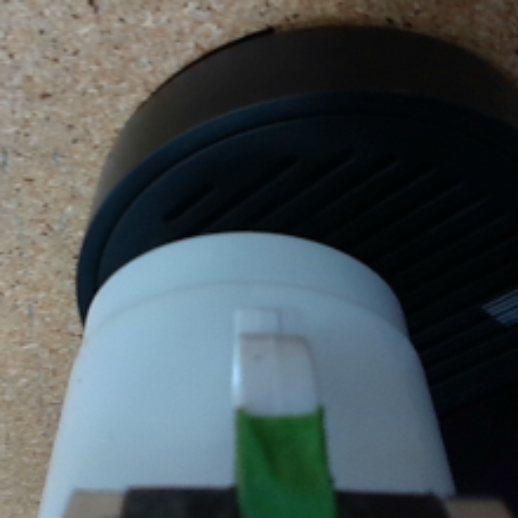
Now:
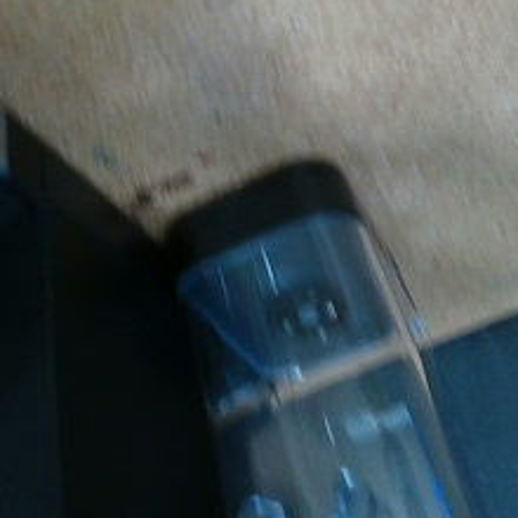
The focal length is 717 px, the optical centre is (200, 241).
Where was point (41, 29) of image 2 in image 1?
out of view
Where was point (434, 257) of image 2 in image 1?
out of view
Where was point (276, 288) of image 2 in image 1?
out of view
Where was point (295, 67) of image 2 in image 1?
out of view
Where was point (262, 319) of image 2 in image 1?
out of view
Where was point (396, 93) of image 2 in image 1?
out of view
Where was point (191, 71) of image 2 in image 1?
out of view
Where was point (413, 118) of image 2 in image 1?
out of view
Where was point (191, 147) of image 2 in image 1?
out of view
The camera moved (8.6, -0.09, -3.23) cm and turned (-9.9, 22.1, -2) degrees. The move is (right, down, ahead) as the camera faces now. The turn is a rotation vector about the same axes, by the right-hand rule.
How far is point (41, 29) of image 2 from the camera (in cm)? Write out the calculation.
Match in image 1: out of view, so can't triangulate
Depth by eye ≈ 20.7 cm
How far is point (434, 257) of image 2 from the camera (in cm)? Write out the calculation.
Match in image 1: out of view, so can't triangulate
Depth by eye ≈ 35.1 cm
